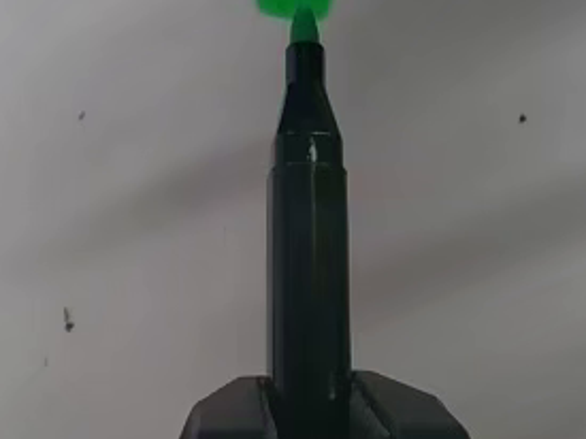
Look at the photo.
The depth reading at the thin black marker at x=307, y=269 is 3.8 in.
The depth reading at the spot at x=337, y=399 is 3.5 in.
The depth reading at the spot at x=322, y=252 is 3.8 in.
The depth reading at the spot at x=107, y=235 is 9.0 in.
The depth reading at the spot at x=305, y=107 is 4.1 in.
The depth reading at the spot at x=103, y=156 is 9.5 in.
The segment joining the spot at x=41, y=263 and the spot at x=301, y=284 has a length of 6.1 in.
